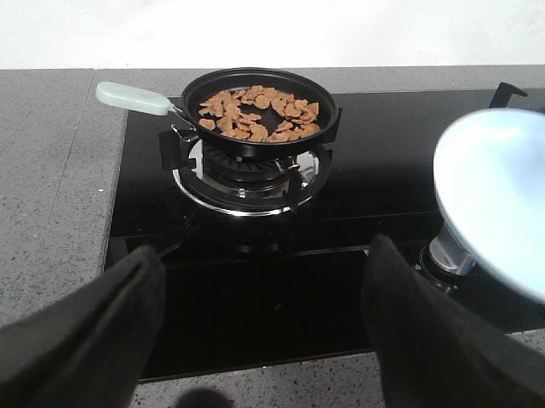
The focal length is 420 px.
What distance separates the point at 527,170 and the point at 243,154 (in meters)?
0.24

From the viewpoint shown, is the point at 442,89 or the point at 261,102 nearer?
the point at 261,102

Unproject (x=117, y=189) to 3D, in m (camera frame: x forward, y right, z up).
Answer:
(0.447, -0.167, -0.005)

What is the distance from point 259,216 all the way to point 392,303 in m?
0.33

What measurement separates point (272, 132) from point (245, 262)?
13.8cm

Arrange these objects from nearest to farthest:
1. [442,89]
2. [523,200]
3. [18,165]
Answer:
[523,200] < [18,165] < [442,89]

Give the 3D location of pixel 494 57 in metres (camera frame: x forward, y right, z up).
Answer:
(0.792, 0.416, 0.241)

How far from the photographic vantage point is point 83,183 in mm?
456

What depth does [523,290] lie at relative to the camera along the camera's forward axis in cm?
26.4

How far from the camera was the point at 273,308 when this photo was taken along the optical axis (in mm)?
348

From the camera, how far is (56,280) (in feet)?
1.18

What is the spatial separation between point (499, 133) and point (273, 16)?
42.4cm

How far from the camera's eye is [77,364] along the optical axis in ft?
0.24

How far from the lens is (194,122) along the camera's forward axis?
0.40 meters

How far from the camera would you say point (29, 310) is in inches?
13.29

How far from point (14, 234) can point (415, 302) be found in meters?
0.41

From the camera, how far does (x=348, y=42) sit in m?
0.71

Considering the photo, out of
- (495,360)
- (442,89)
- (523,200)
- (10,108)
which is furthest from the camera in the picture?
(442,89)

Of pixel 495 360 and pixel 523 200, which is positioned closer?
pixel 495 360

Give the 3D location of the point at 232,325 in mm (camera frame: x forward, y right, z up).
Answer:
(334, -33, -113)

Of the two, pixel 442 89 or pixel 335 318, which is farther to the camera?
pixel 442 89

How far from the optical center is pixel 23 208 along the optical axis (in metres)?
0.42

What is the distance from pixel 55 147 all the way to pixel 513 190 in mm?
480
